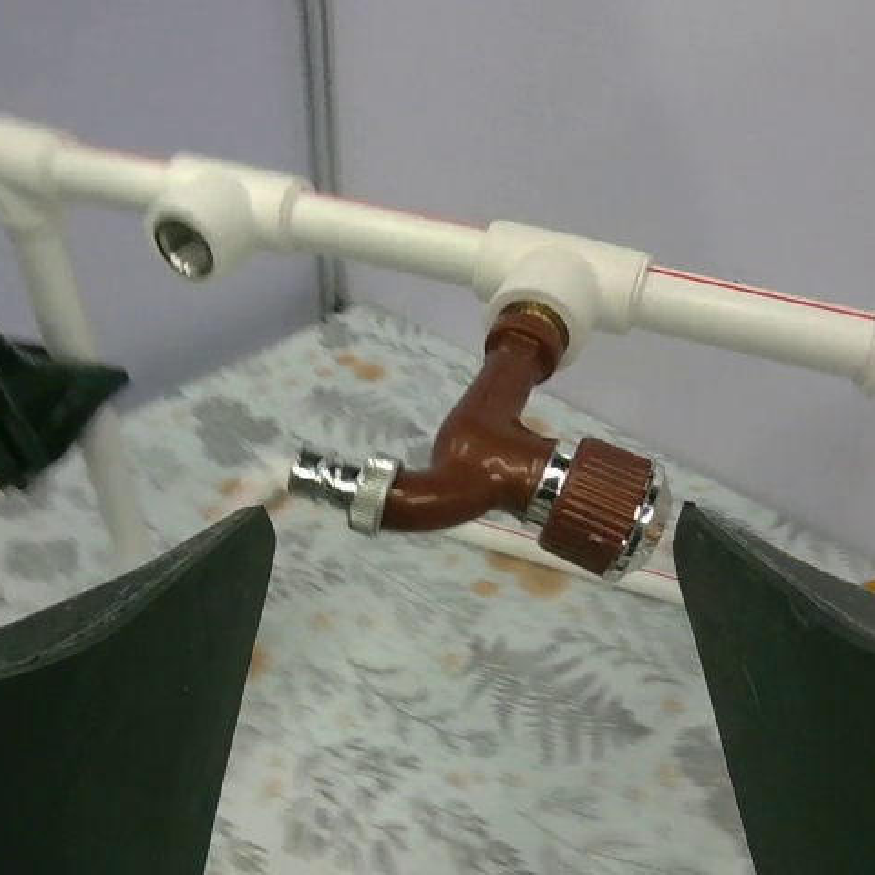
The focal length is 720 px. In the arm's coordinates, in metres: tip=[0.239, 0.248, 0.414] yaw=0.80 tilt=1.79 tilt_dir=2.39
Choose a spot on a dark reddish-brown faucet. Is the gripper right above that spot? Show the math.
Dark reddish-brown faucet: at (597, 500)
Going straight down, the gripper lands: below the image
Offset right in the image ≈ 0.036 m
Offset up in the image ≈ 0.038 m
Image right, in the arm's axes = (cos(yaw), sin(yaw)) = (cos(0.80), sin(0.80)) = (0.697, 0.717)
Image up, in the arm's axes = (-sin(yaw), cos(yaw)) = (-0.717, 0.697)
Move = offset right * image right + offset up * image up = 0.036 * (0.697, 0.717) + 0.038 * (-0.717, 0.697) = (-0.002, 0.052) m
Target = tip + move = (0.239, 0.248) + (-0.002, 0.052) = (0.237, 0.300) m
Distance to move = sqrt((-0.002)^2 + 0.052^2) = 0.052 m
Lined up (within 0.02 m)? 0.052 >= 0.02, so no
